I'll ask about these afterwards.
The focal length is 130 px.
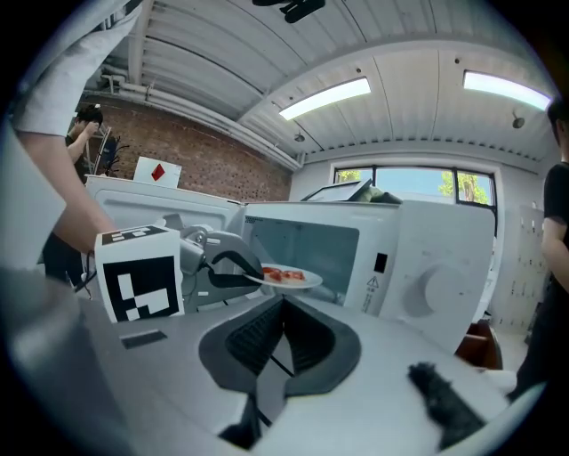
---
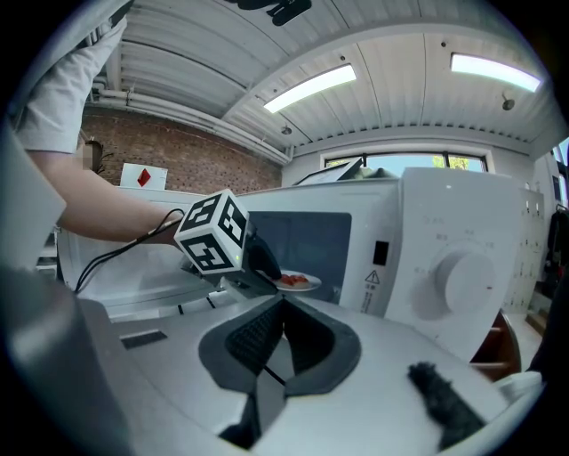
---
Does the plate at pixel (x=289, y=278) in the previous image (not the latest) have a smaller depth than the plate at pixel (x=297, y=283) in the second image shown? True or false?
True.
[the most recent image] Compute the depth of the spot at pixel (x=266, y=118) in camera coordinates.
201 cm.
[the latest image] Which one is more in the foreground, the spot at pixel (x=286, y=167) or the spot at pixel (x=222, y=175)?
The spot at pixel (x=222, y=175).
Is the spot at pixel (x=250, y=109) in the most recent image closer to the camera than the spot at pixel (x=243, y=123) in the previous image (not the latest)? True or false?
True.
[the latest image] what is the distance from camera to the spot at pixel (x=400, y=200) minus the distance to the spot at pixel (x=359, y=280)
-3 cm.
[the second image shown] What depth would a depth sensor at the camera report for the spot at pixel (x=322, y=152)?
265 cm.
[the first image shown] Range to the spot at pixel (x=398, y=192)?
206 cm.
